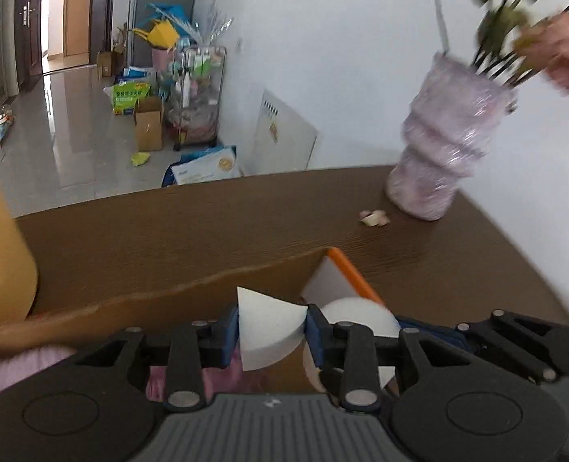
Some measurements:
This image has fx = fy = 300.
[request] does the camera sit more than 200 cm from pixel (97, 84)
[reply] Yes.
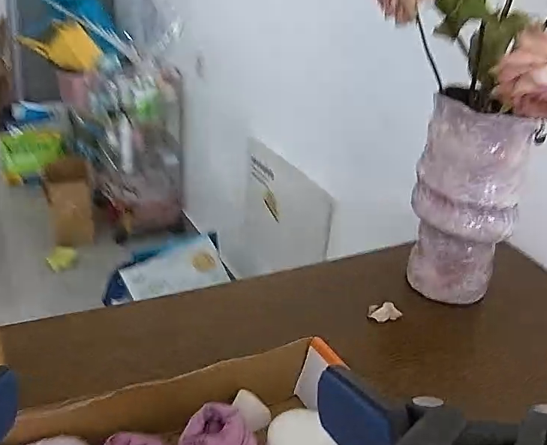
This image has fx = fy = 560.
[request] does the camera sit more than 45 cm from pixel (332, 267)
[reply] Yes.
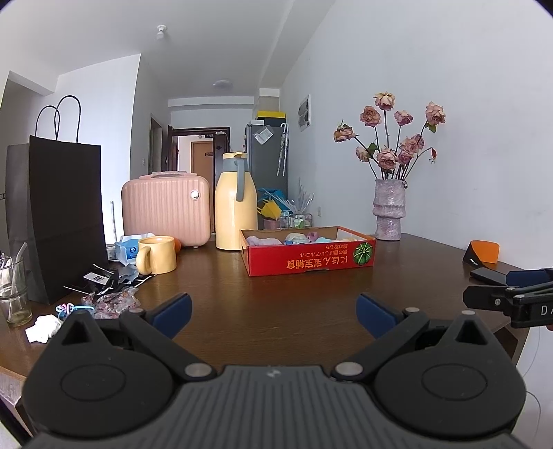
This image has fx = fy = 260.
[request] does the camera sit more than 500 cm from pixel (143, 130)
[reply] No.
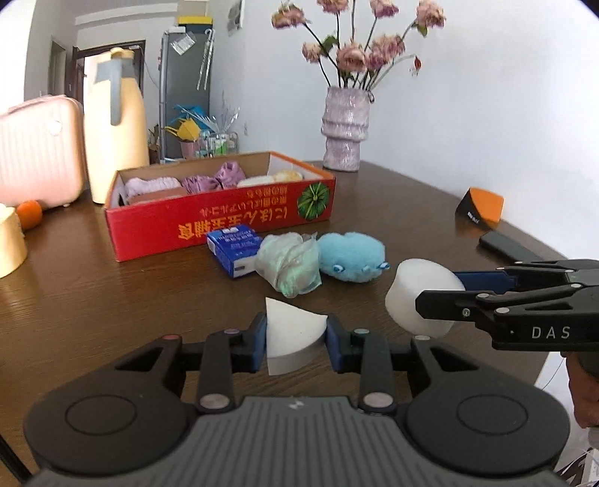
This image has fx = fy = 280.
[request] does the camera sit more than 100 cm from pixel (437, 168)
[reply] No.
